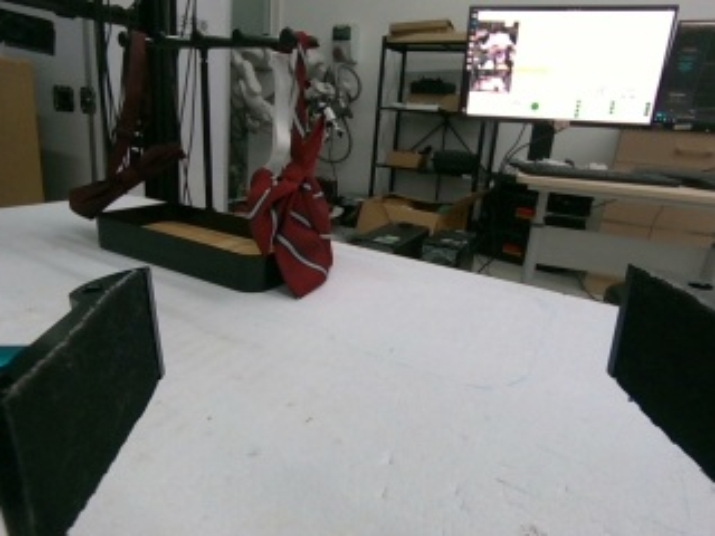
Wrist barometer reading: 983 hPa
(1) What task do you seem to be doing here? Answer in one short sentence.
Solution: I seem to be handling ties on a hanging stand, though the exact step isn't clear.
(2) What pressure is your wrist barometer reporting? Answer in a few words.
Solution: 983 hPa
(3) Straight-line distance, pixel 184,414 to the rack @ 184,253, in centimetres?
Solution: 20 cm.
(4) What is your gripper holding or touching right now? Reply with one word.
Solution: Nothing
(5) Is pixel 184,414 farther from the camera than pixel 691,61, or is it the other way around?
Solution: Pixel 691,61.
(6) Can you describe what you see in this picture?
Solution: A white table holds a dark stand with a tray base and red ties hanging from it, with open gripper jaws in the foreground and shelves, boxes and a lit monitor in the background.
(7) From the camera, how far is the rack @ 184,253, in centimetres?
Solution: 38 cm.
